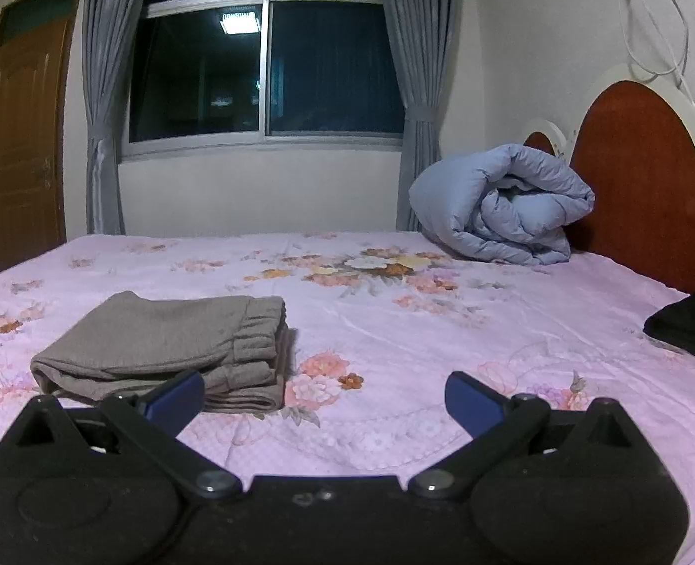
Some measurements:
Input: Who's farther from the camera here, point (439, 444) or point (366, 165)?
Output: Point (366, 165)
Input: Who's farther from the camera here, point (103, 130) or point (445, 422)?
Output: Point (103, 130)
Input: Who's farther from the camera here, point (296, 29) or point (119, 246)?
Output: Point (296, 29)
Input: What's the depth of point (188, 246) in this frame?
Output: 113.8 cm
